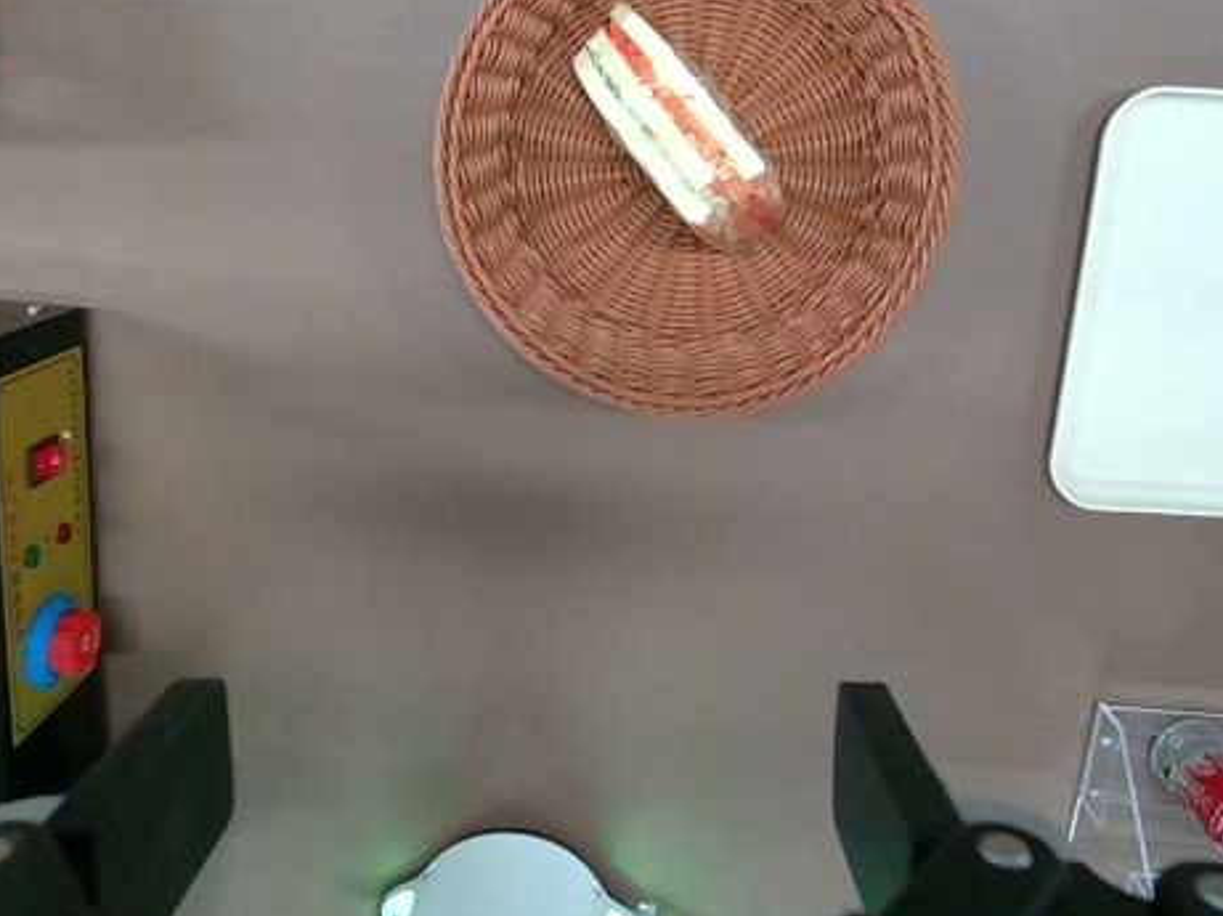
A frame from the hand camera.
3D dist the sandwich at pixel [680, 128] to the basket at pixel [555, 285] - 0.146 m
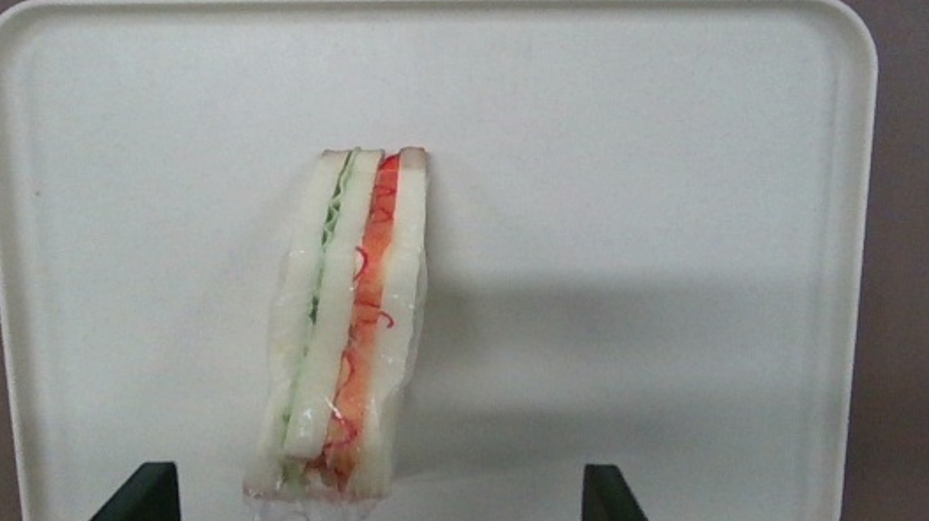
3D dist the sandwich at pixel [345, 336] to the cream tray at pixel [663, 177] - 0.158 m
